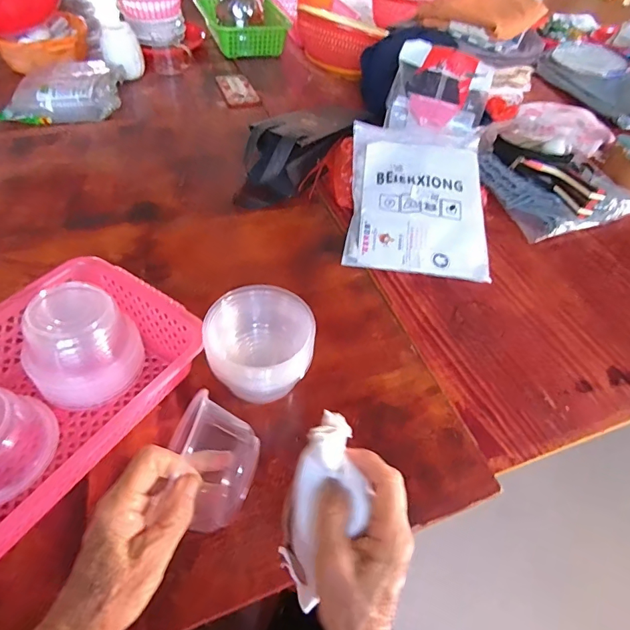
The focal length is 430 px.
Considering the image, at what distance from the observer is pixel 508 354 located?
1.898 ft

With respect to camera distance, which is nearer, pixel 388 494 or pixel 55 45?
pixel 388 494

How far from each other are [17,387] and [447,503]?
49.5 centimetres

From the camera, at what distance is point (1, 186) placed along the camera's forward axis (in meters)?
0.74

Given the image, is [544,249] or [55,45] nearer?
[544,249]

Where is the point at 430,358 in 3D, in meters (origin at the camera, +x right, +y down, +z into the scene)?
(0.151, 0.057, 0.559)

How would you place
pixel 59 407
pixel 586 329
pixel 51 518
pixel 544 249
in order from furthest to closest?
pixel 544 249
pixel 586 329
pixel 59 407
pixel 51 518

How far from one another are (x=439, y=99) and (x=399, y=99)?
0.245 ft

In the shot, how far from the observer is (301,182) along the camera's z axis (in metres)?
0.78

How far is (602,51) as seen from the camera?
1.20 metres

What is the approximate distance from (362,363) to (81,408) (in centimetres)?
33.3

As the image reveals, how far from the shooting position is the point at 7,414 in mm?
399

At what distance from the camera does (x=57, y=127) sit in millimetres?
871

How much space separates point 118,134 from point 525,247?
814mm

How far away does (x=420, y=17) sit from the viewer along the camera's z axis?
102.8 centimetres

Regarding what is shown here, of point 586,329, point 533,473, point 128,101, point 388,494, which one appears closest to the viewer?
point 388,494

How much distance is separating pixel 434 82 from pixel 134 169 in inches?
22.78

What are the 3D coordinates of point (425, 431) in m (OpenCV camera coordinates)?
(0.128, 0.134, 0.494)

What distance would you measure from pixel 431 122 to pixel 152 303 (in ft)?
2.03

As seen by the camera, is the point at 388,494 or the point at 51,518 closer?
the point at 388,494

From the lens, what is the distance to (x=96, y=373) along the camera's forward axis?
46.3 centimetres

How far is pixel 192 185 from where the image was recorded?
2.524ft

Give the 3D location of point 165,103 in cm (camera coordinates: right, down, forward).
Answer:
(-35.4, -50.0, 101.0)
